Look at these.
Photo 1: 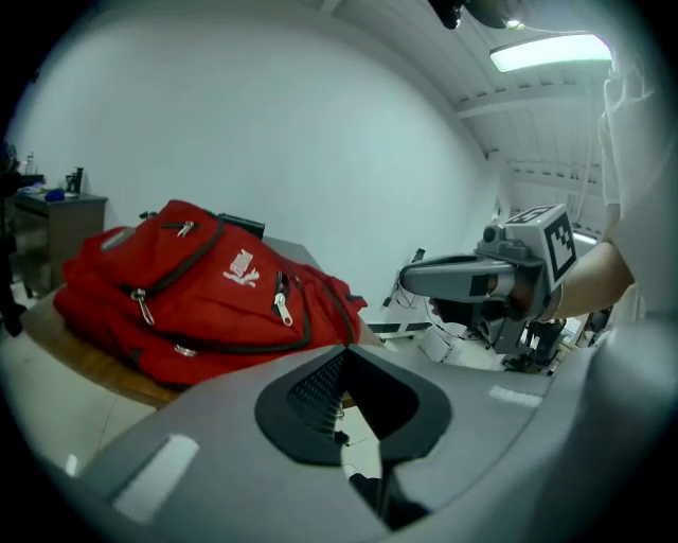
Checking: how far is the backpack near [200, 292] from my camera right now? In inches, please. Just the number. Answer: 5.8
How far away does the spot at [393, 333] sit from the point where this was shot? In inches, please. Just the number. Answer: 68.1
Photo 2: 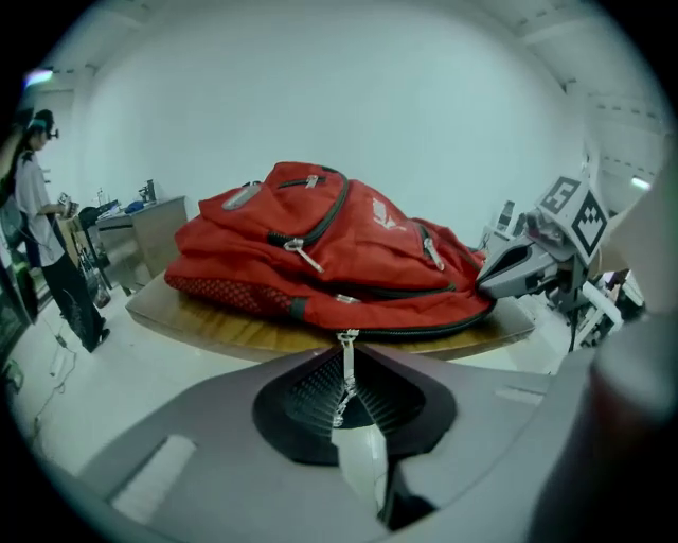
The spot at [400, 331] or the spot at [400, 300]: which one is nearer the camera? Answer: spot at [400, 331]
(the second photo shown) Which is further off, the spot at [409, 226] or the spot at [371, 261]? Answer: spot at [409, 226]
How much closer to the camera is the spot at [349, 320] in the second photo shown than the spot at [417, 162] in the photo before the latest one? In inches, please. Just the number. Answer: 39.9
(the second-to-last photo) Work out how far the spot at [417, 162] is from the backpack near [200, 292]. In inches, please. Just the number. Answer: 63.4
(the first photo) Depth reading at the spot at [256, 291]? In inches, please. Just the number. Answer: 7.7
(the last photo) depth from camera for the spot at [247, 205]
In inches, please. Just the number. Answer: 6.1
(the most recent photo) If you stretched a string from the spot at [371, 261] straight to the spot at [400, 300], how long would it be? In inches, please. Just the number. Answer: 2.2
